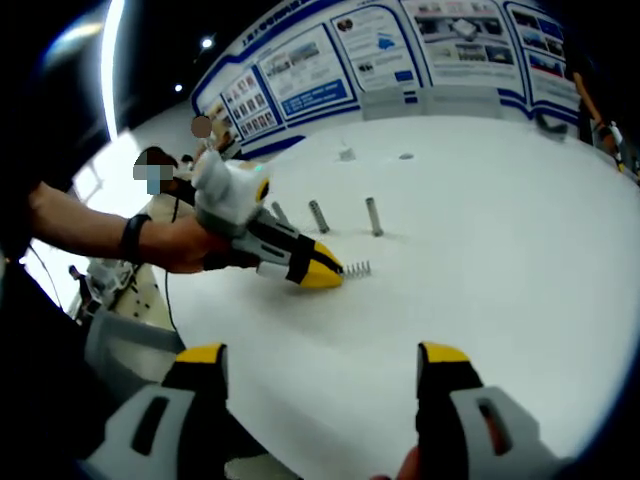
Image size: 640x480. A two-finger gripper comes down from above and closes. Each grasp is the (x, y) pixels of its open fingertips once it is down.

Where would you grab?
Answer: [[305, 222], [333, 214]]

